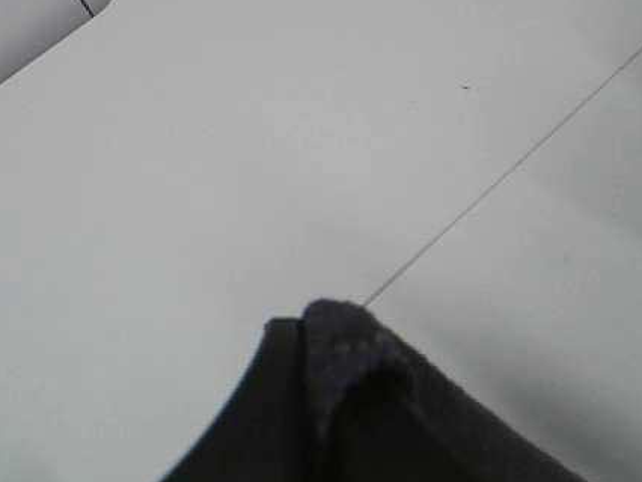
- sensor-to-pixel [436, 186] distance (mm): 633
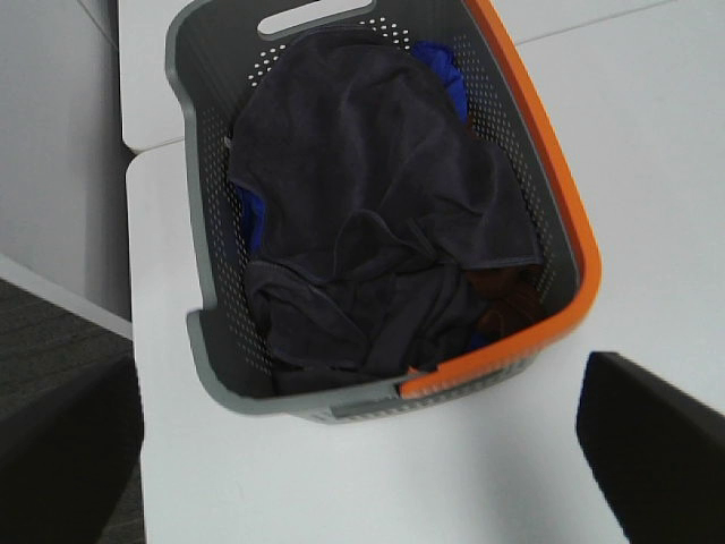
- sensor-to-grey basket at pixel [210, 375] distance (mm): 344
